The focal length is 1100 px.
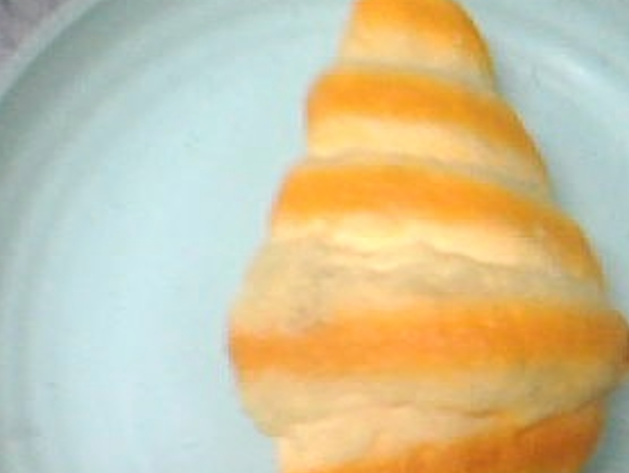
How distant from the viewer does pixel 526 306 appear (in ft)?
0.708

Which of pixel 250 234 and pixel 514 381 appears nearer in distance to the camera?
pixel 514 381

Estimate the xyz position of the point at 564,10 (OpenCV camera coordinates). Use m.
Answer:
(0.058, -0.053, 0.271)

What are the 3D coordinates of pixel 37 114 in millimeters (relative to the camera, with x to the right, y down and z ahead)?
(-63, -28, 252)

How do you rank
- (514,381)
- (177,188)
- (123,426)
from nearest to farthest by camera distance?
(514,381) → (123,426) → (177,188)

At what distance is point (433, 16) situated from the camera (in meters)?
0.260

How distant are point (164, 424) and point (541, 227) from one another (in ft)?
0.300

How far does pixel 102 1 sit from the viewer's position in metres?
0.257

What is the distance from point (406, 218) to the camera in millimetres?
225

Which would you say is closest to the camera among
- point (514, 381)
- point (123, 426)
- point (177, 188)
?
point (514, 381)

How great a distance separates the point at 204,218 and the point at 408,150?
5.4cm

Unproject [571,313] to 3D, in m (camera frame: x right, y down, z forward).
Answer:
(0.050, 0.015, 0.218)

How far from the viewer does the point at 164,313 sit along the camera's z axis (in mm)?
251

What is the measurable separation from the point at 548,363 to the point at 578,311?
1.3 cm

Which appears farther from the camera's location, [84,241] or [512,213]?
[84,241]

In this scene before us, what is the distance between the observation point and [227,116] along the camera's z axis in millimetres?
269

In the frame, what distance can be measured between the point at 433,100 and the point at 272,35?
0.053 metres

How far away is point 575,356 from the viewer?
21.6cm

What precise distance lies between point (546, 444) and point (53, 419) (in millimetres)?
104

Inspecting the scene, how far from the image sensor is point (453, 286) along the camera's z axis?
0.217 metres

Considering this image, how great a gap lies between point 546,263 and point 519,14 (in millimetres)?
77

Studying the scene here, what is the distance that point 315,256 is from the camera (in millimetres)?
226
